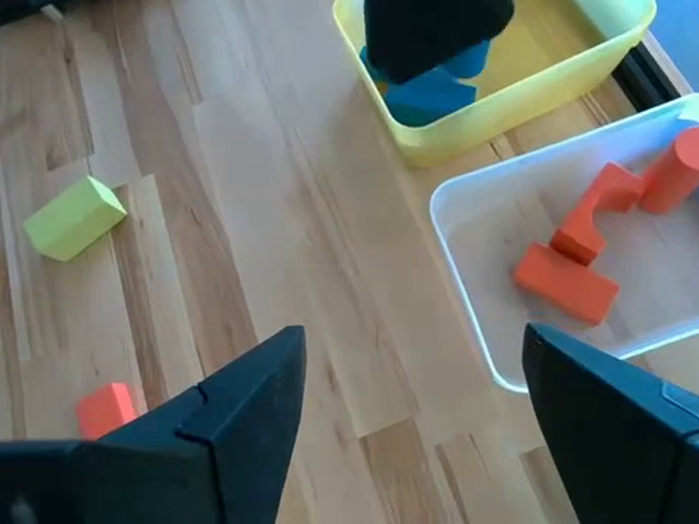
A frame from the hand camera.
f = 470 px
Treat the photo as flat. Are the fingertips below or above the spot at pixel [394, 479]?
In the photo, the fingertips are above the spot at pixel [394, 479].
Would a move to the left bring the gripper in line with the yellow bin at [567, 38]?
No
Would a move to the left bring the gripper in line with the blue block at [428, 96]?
No
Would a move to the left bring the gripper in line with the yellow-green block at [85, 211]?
Yes
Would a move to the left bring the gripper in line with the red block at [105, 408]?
Yes
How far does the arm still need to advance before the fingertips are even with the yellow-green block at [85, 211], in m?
Roughly 0.242 m.
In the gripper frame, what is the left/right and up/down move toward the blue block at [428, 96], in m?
Go 0.029 m right and 0.049 m up.
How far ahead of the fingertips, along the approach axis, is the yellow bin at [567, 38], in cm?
31.7 cm along the approach axis.
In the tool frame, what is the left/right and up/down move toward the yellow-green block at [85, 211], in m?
Shift 0.226 m left and 0.030 m down.
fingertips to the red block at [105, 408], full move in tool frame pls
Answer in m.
You'd move 0.191 m left, 0.145 m down and 0.163 m forward.
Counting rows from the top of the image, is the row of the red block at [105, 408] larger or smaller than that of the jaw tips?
The row number is larger for the red block at [105, 408].
